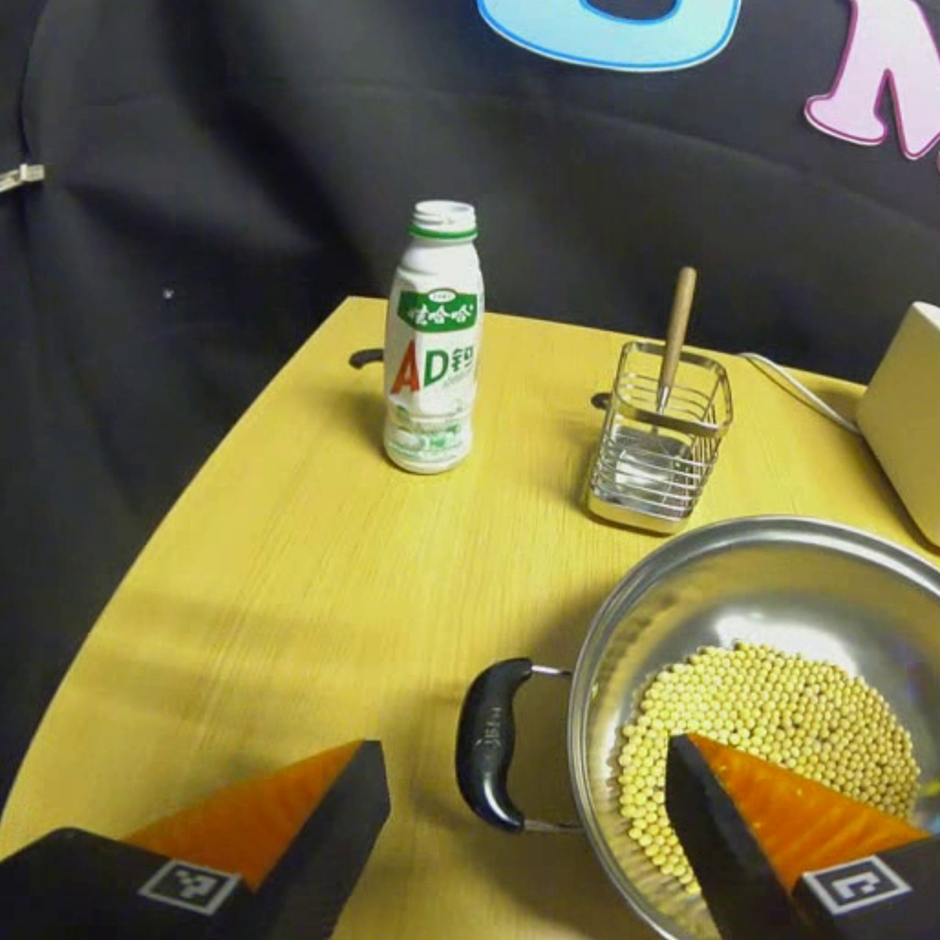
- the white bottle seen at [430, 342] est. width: 2.2 inches
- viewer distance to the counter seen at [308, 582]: 12.3 inches
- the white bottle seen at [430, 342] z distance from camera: 13.5 inches
